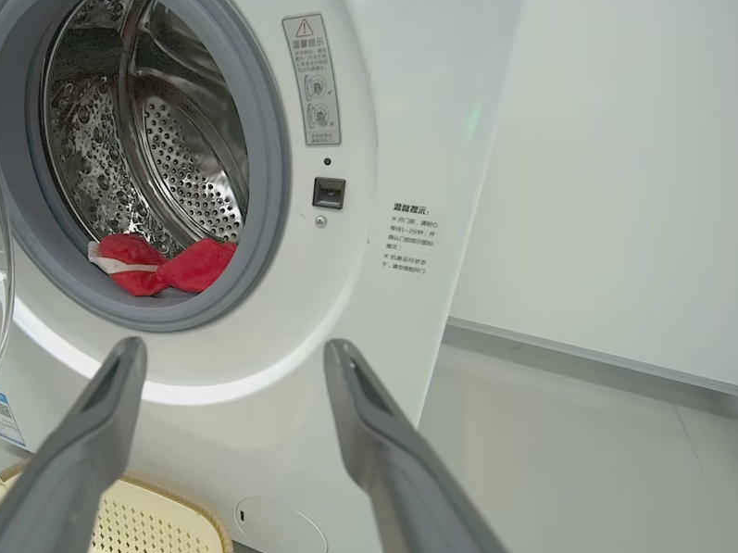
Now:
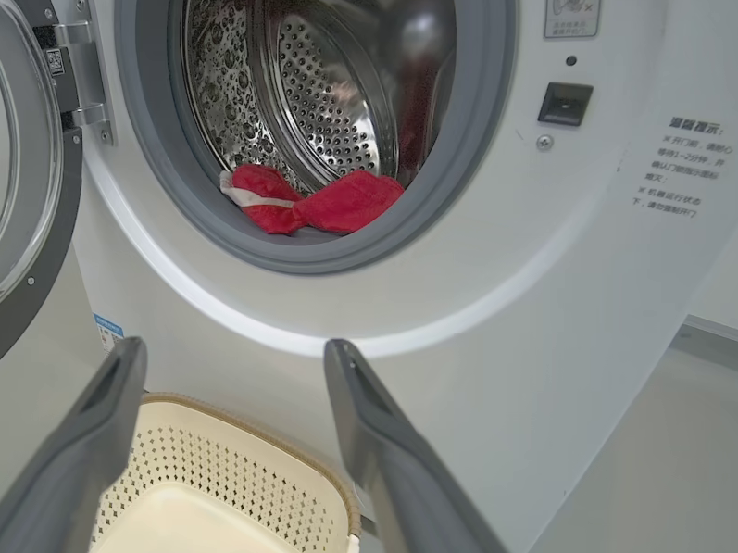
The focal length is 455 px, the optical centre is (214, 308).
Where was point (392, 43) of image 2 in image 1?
[237, 124]
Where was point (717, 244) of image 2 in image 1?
[444, 292]
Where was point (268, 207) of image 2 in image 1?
[133, 272]
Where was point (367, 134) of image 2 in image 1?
[229, 198]
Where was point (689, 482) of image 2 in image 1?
[524, 474]
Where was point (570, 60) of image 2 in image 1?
[327, 161]
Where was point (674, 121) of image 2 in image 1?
[396, 206]
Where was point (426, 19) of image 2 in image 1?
hidden
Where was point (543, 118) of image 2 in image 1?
[316, 203]
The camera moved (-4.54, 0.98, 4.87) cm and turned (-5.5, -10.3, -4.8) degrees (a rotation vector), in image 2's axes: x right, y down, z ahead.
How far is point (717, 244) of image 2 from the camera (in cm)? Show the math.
In image 1: (444, 292)
Lens distortion: too large to triangulate
Depth by eye ≈ 20.7 cm
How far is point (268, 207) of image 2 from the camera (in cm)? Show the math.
In image 1: (133, 272)
Lens distortion: small
With the camera's turn undone = (133, 272) rotated by (5.5, 10.3, 4.8) degrees = (220, 225)
Shift in x = 220 - 268 = -48 px
Pixels from centre = 220 - 214 = 6 px
Depth = (focal length × move right - pixels from centre × move ahead) / shift = (455 × (-4.54) - 6 × 4.87) / (-48) = (-2065.7 - 29.22) / (-48) = -2094.92 / (-48) = 43.6 cm
